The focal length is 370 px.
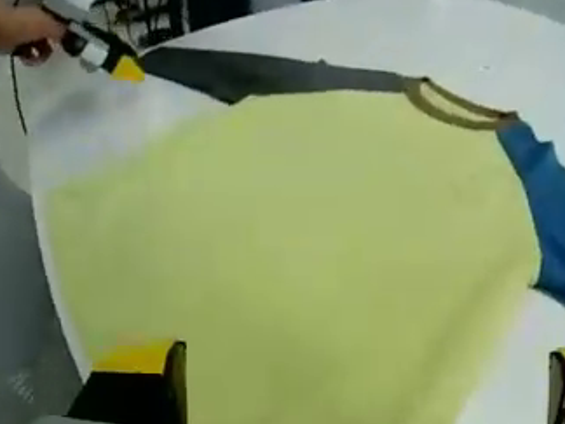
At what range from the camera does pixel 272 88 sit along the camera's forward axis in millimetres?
425

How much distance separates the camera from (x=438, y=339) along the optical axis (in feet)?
0.624

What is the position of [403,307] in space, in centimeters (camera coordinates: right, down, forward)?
(7.1, 5.9, 21.0)

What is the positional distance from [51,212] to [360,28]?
0.561 metres

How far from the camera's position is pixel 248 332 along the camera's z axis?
0.211 meters

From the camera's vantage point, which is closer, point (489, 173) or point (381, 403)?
point (381, 403)

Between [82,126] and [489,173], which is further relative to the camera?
[82,126]

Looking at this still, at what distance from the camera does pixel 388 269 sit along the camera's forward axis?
231 mm

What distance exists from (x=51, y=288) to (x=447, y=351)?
0.282m

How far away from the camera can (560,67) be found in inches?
18.24

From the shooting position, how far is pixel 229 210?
28.4 cm

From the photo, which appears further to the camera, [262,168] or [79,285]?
[262,168]

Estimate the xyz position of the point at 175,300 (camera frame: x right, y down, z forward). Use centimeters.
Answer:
(-7.2, 5.8, 23.1)

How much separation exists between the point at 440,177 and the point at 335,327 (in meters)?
0.160

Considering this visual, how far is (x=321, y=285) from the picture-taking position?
9.04 inches

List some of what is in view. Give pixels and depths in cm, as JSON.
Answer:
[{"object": "garment", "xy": [307, 271], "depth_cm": 23.8}]

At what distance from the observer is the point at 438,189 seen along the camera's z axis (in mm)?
277
